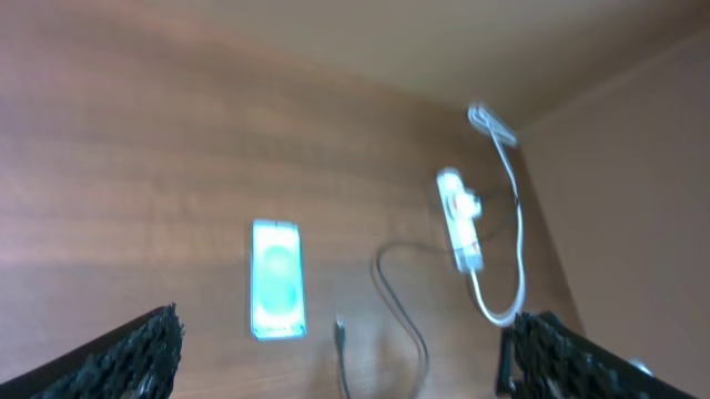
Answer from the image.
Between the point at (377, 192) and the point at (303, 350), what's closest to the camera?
the point at (303, 350)
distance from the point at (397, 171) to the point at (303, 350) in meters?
~0.375 m
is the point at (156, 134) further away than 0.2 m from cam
yep
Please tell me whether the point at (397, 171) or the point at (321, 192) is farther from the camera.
the point at (397, 171)
